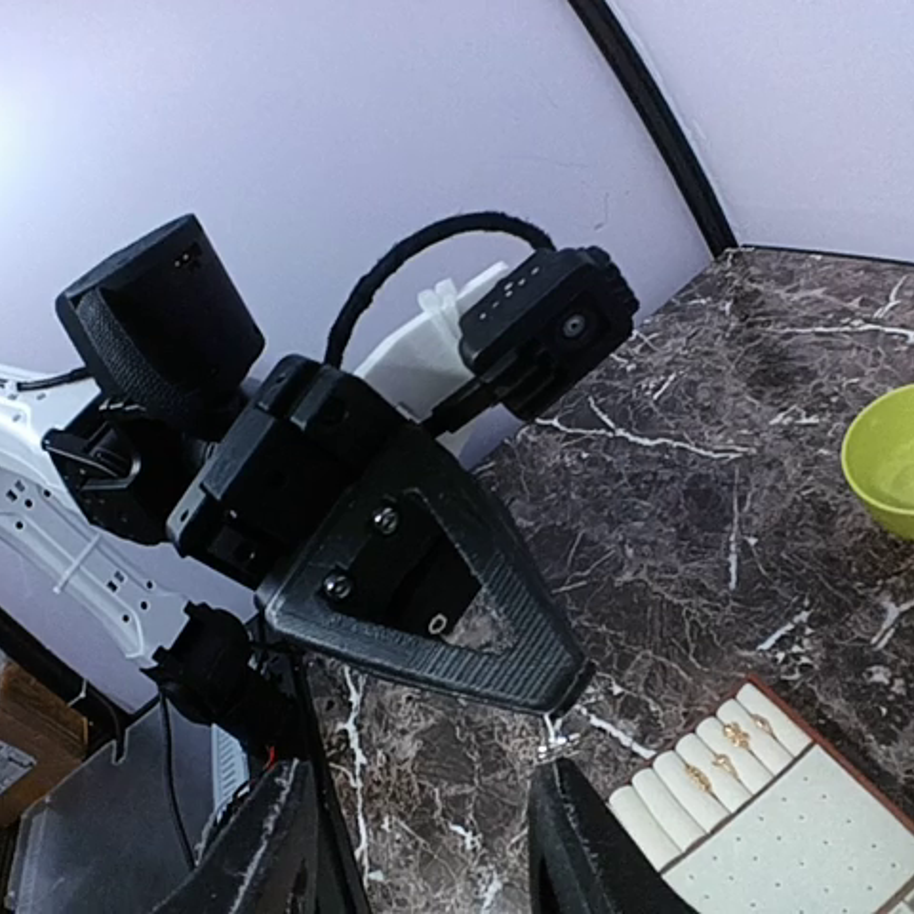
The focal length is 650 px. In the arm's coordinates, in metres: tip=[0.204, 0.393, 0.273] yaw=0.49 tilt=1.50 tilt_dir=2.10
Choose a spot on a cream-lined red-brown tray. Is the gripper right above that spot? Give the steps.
Cream-lined red-brown tray: pixel (753, 817)
Going straight down, the gripper lands: below the image
Error right in the image ≈ 0.032 m
Error up in the image ≈ 0.077 m
Image right, in the arm's axes = (cos(yaw), sin(yaw)) = (cos(0.49), sin(0.49)) = (0.882, 0.471)
Image up, in the arm's axes = (-sin(yaw), cos(yaw)) = (-0.471, 0.882)
Move = error right × image right + error up × image up = 0.032 × (0.882, 0.471) + 0.077 × (-0.471, 0.882) = (-0.008, 0.083) m
Target = tip + move = (0.204, 0.393) + (-0.008, 0.083) = (0.196, 0.476) m
Distance to move = √((-0.008)² + 0.083²) = 0.083 m
Lined up (within 0.02 m)? 0.083 ≥ 0.02, so no
